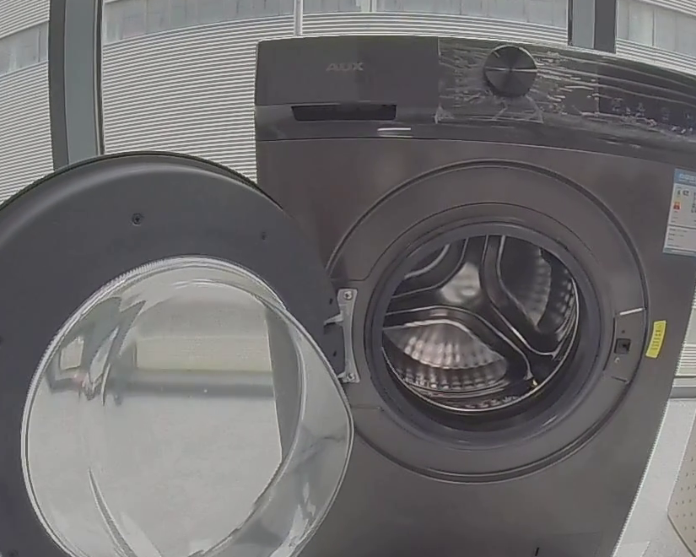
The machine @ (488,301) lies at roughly 59.8 centimetres from the camera.
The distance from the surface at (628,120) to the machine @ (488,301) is 30.0 centimetres.
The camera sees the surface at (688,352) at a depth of 130.1 centimetres.
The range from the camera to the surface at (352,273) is 55.7 centimetres.
